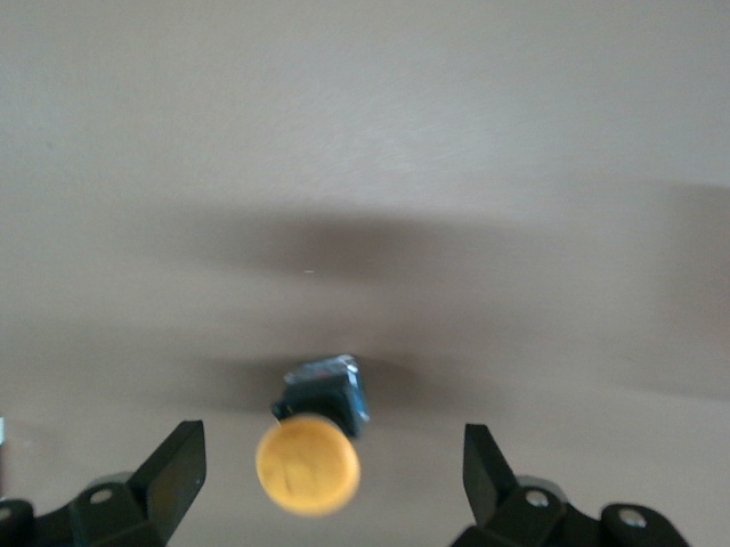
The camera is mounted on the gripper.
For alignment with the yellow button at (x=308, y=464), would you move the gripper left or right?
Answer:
I'm going with left.
